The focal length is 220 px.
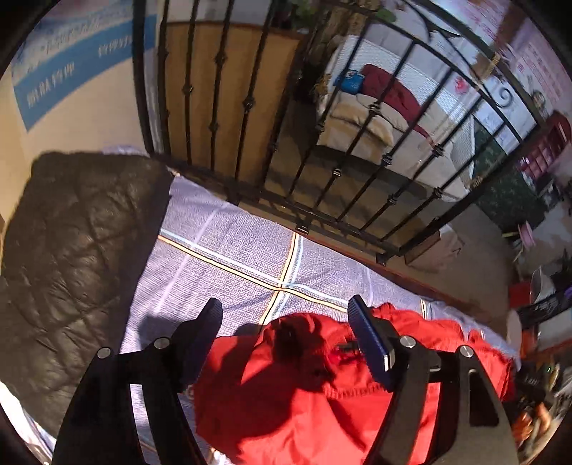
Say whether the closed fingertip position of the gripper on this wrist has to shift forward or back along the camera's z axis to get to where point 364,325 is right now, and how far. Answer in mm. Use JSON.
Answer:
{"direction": "back", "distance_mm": 42}

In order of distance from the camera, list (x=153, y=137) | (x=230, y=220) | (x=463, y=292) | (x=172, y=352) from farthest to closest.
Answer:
(x=463, y=292) > (x=153, y=137) > (x=230, y=220) > (x=172, y=352)

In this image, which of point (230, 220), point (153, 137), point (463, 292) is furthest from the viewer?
point (463, 292)

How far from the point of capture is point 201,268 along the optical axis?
0.316m

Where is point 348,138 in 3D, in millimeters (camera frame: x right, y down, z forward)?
(319, -520, 1004)

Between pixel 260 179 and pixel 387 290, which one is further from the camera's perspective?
pixel 260 179

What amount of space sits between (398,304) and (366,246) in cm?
69.9

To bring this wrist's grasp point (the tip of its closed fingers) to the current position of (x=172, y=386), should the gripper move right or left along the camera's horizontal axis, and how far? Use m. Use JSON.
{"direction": "left", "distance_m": 0.035}

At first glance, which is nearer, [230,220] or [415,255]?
[230,220]

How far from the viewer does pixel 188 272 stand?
1.007 feet

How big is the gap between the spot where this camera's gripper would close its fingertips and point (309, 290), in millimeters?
222

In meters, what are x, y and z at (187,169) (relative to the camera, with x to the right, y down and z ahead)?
(-0.438, -0.317, 0.883)

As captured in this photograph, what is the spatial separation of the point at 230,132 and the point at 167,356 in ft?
2.595

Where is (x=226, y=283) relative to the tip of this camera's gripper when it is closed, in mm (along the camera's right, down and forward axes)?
(-88, 29, 186)

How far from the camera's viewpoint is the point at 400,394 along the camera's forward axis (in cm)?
4.7

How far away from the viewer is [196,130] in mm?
727

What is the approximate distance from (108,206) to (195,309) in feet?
0.614

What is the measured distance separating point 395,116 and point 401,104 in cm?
17.7

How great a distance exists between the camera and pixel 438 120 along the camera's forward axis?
3.736 ft

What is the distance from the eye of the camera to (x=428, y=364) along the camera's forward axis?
0.055 metres

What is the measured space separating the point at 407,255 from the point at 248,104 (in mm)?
1061

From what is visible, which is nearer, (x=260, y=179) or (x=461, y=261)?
(x=260, y=179)

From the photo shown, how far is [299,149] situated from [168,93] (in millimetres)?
878

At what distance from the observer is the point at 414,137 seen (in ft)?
3.640

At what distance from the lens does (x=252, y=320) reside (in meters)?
0.300

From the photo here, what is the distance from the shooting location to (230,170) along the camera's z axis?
873 mm

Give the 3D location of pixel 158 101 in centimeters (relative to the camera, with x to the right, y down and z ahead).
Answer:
(-50.6, -55.4, 63.6)
